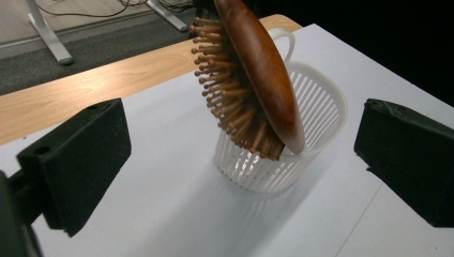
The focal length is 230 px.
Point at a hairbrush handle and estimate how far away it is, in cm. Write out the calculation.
Location: (253, 43)
Endpoints: (250, 79), (283, 64)
Apparent size = √((283 − 250)² + (79 − 64)²) = 36 px
Real size ≈ 1.5 cm
Depth = focal length × real size / apparent size = 230 × 1.5 / 36 = 9.6 cm
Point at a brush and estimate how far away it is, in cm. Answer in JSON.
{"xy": [247, 93], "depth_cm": 10.4}
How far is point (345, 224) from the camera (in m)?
0.255
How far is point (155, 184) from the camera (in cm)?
24.4
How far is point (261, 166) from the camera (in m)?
0.212
